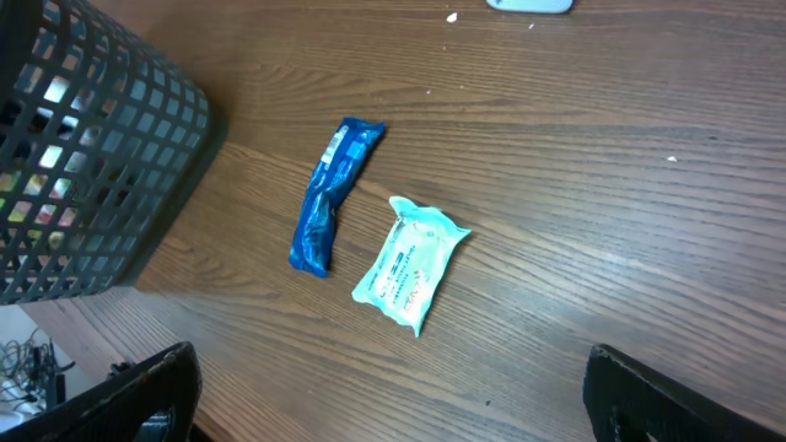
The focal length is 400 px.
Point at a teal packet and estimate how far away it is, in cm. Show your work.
Location: (397, 286)
Edge pixels: (382, 311), (433, 207)
Size in the image = √((433 − 382)² + (311 − 207)²) = 116 px
Real size ≈ 11.6 cm
Depth = focal length × real size / size in the image = 400 × 11.6 / 116 = 40.0 cm
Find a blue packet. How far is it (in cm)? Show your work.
Location: (356, 136)
Edge pixels: (301, 269), (360, 121)
Size in the image = √((360 − 301)² + (269 − 121)²) = 159 px
Real size ≈ 18.3 cm
Depth = focal length × real size / size in the image = 400 × 18.3 / 159 = 46.0 cm
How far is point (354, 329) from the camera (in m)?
0.436
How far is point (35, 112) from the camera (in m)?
0.405
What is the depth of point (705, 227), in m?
0.310
